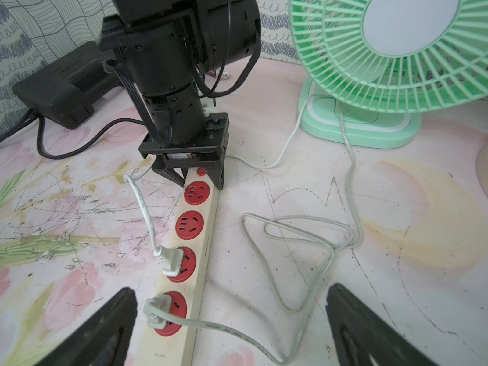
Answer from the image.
- Which side should I shove the power strip at [161, 349] from, right or left, so it slides out of the frame across the more distant side edge?
[A] right
[B] left
- [B]
- After a pan to centre the power strip at [161, 349] that goes twice as far as needed, on which side of centre does the power strip at [161, 349] end up, left or right?
[A] left
[B] right
- [B]
